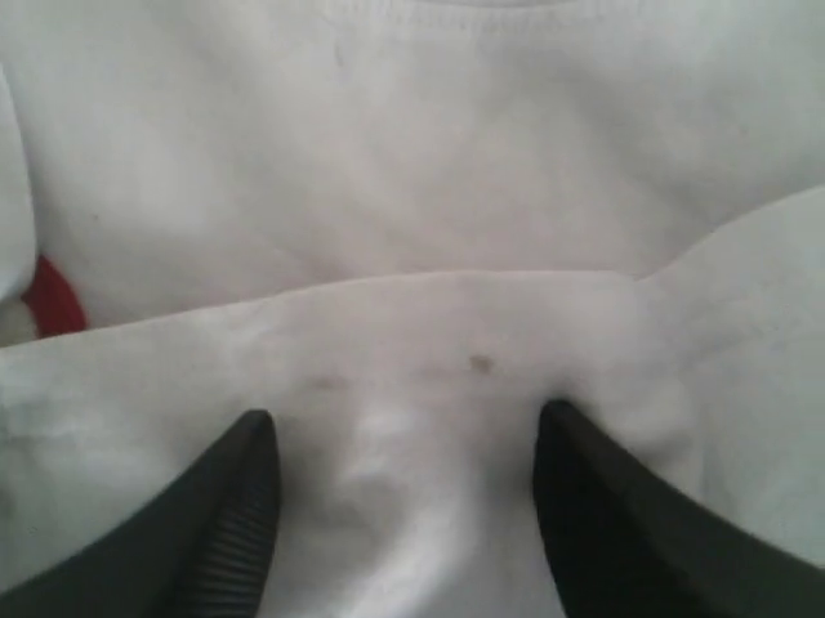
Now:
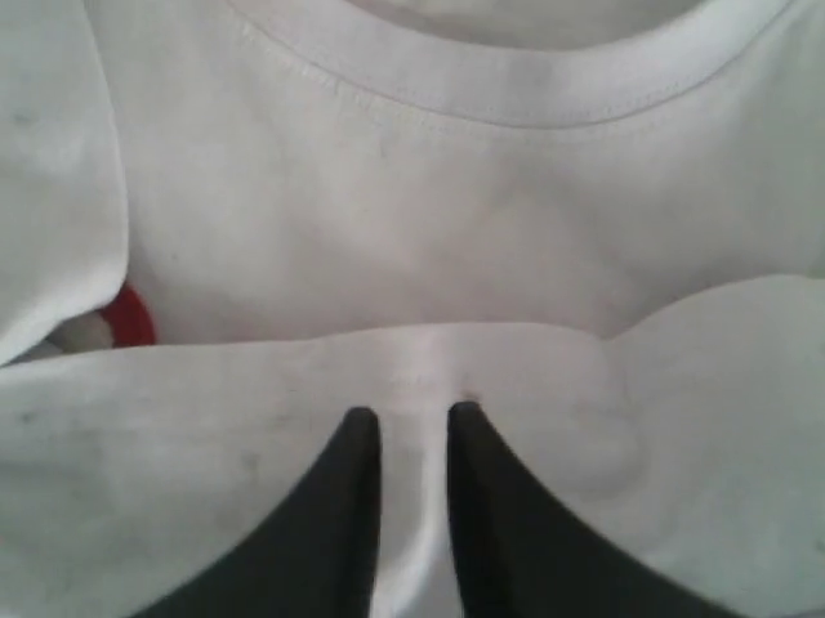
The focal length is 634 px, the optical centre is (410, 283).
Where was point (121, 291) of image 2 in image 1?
[37, 269]
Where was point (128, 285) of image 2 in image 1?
[44, 258]
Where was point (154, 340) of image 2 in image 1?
[84, 322]
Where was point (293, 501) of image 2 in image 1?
on the gripper
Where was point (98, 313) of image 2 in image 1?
[15, 295]
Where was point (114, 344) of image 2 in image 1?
[38, 330]
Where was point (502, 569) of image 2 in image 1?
on the gripper
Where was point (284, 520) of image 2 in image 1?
on the gripper
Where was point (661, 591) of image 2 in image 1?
on the gripper
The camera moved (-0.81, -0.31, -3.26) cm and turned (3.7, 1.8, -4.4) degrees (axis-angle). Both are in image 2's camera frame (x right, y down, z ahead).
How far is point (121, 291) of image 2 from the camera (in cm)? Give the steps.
Same point in image 1: (37, 269)
Lens distortion: small
With the camera's turn undone = (37, 269) rotated by (-3.7, -1.8, 4.4) degrees = (11, 280)
Parallax in x = 11 - 121 = -110 px
Pixels from centre = 11 - 410 = -399 px
Depth = (focal length * move right - pixels from centre * move ahead) / parallax = (634 * (-0.81) - (-399) * (-3.26)) / (-110) = (-513.54 - 1300.74) / (-110) = -1814.28 / (-110) = 16.5 cm
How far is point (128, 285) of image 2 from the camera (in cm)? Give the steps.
Same point in image 1: (44, 258)
Lens distortion: small
With the camera's turn undone = (44, 258) rotated by (-3.7, -1.8, 4.4) degrees = (19, 270)
Parallax in x = 19 - 128 = -109 px
Pixels from centre = 19 - 410 = -391 px
Depth = (focal length * move right - pixels from centre * move ahead) / parallax = (634 * (-0.81) - (-391) * (-3.26)) / (-109) = (-513.54 - 1274.66) / (-109) = -1788.2 / (-109) = 16.4 cm
